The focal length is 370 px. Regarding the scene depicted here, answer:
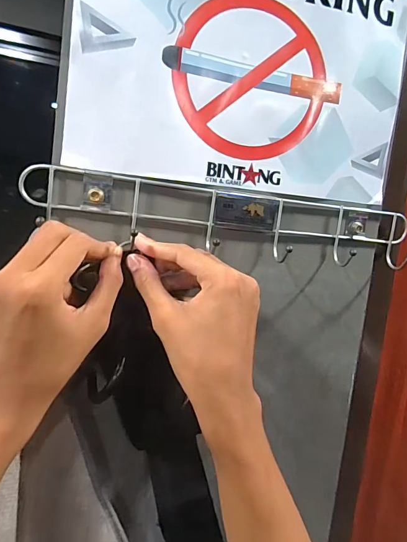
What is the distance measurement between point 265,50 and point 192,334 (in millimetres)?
244

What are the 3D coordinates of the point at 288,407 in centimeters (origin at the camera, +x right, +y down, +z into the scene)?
(8.7, 13.6, 38.5)

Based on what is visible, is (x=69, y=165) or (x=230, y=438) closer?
(x=230, y=438)

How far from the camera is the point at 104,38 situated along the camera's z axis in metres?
0.266

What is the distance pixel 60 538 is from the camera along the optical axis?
1.034 feet

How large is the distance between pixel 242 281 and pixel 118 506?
0.251 meters

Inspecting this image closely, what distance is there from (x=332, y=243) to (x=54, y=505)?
312mm

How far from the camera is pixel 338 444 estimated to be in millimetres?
415

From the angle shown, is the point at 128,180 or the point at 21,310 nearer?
the point at 21,310

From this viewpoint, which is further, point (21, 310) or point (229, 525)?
point (229, 525)

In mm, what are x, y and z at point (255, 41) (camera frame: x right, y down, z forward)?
(44, -197, 289)

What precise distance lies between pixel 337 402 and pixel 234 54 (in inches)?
14.17

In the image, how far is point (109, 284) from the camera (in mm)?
283

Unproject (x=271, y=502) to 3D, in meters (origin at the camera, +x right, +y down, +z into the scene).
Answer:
(0.047, 0.155, 0.268)

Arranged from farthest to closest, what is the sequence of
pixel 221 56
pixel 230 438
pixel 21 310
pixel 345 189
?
pixel 345 189 > pixel 221 56 > pixel 230 438 > pixel 21 310

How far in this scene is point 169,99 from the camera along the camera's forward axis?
0.941ft

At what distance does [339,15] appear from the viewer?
0.293m

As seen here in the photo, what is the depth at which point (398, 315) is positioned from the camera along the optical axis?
0.473m

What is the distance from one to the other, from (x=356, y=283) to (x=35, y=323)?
0.940 ft

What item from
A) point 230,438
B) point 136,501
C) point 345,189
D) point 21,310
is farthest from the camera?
point 136,501

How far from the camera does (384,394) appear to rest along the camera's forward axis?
19.59 inches

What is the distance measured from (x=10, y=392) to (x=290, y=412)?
258mm

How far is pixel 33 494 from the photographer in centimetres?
29.9
